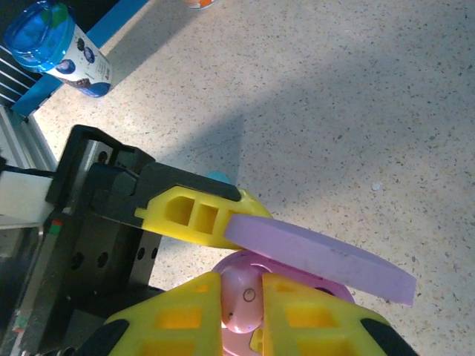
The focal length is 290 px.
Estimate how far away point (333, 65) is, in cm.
33.5
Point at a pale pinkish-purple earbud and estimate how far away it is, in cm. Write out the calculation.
Pixel: (241, 281)
Edges: (242, 265), (242, 333)
Size in the image = 333 − 265 = 68 px
Physical size ≈ 2.0 cm
Distance from the camera = focal length × physical size / size in the image = 290 × 2.0 / 68 = 8.5 cm
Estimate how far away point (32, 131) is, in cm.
48.3
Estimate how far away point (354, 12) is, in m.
0.35
